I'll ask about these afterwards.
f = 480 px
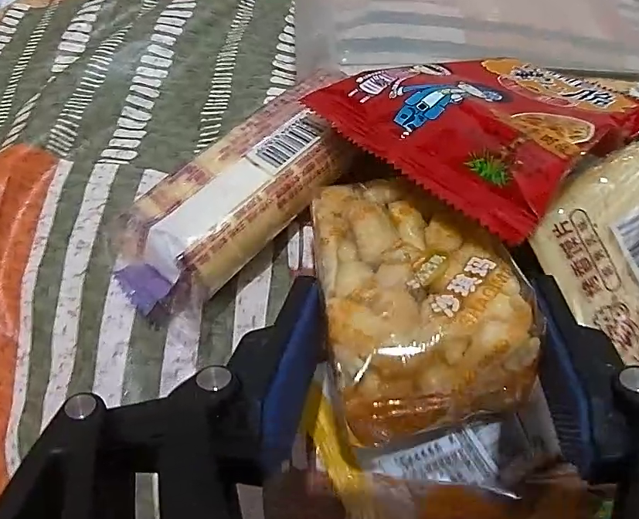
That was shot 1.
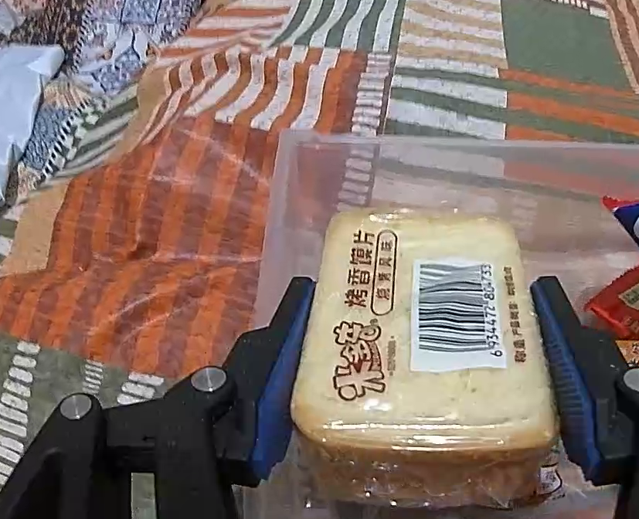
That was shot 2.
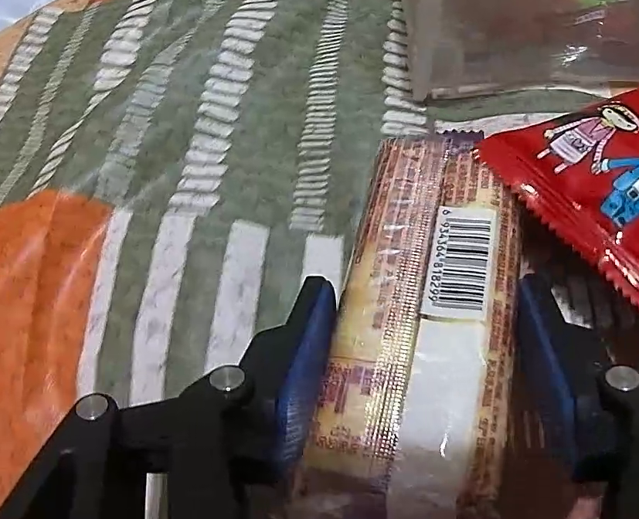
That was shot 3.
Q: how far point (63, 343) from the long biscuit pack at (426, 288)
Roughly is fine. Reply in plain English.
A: 11cm or so.
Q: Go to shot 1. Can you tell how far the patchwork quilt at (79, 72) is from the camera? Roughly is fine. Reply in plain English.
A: Roughly 21cm from the viewpoint.
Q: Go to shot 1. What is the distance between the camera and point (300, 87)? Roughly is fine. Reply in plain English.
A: 19cm, roughly.
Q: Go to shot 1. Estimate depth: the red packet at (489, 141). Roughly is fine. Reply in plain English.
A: It's 12cm away.
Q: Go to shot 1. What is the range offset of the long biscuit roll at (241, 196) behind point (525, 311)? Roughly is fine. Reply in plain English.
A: 6cm, approximately.
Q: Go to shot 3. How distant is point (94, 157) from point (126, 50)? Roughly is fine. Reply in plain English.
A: Just about 6cm.
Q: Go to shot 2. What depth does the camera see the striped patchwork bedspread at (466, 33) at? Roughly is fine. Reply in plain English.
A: I'd say 33cm.
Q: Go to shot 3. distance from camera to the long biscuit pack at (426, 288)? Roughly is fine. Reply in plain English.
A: Looks like 11cm.
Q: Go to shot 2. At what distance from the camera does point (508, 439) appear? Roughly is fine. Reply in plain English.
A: That's 8cm.
